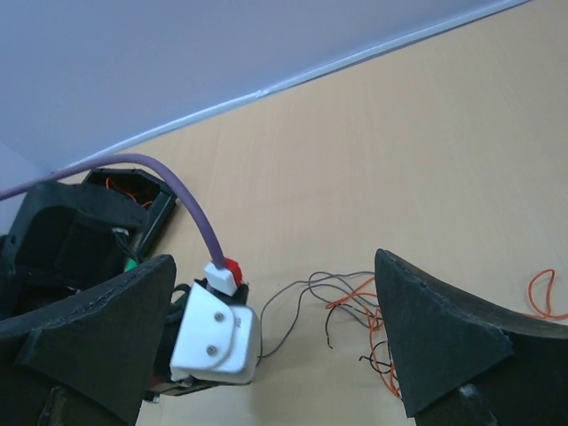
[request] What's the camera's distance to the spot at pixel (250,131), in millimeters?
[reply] about 601 millimeters
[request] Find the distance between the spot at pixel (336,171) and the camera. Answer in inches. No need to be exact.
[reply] about 18 inches
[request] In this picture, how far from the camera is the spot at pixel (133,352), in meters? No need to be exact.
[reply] about 0.11 meters
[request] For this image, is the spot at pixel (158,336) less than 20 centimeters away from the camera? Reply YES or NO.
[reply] YES
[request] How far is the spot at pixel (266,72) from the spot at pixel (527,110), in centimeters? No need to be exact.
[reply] about 42 centimeters
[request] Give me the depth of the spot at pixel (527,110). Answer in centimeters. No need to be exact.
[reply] about 40 centimeters
